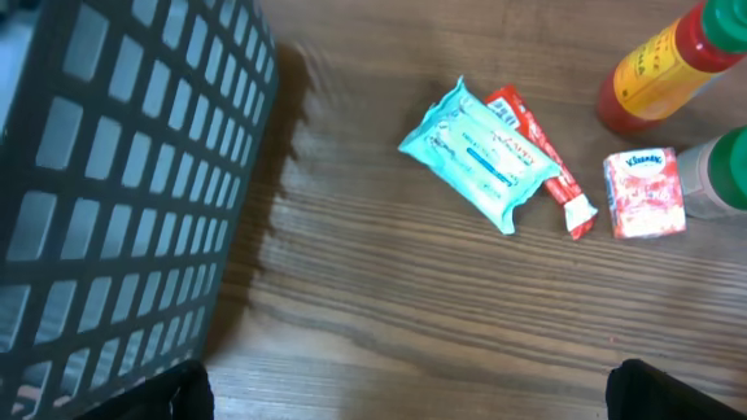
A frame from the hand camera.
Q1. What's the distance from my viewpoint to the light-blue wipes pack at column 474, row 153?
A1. about 36.1 cm

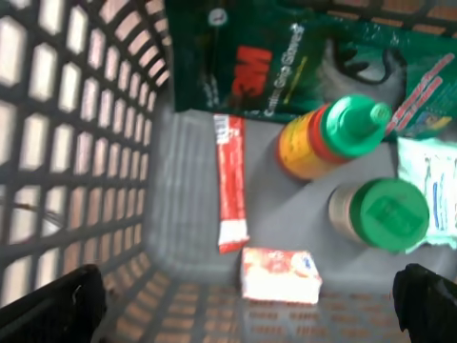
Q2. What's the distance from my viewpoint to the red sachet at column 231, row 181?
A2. about 33.0 cm

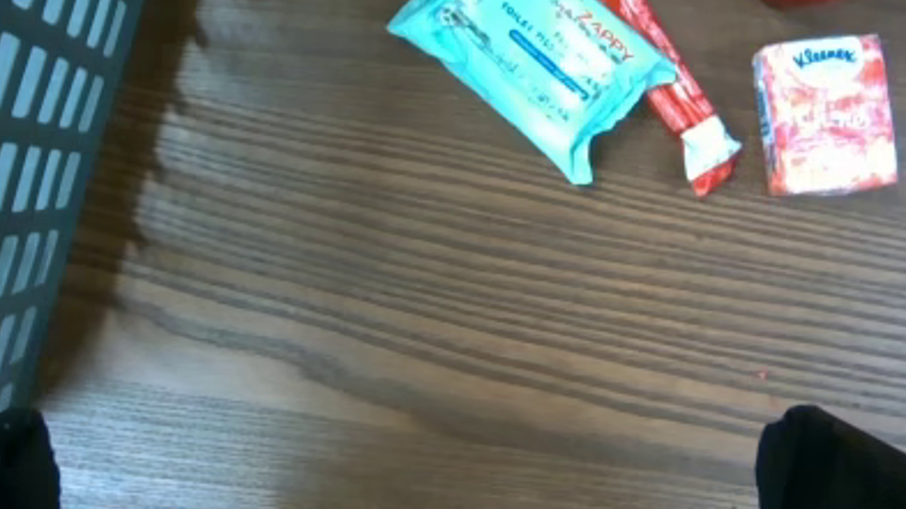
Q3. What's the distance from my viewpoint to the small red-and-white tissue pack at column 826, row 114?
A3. about 35.5 cm

